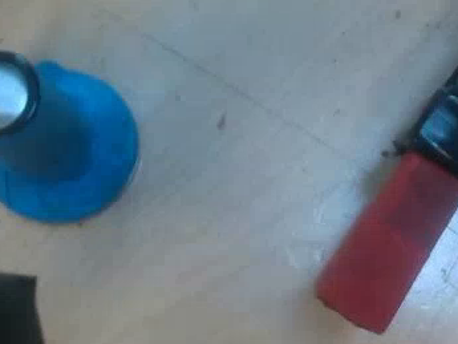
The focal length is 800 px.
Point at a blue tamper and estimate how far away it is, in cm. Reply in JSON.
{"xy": [52, 130], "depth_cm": 22.2}
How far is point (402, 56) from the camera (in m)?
0.285
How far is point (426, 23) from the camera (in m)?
0.288
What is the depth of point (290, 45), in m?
0.285
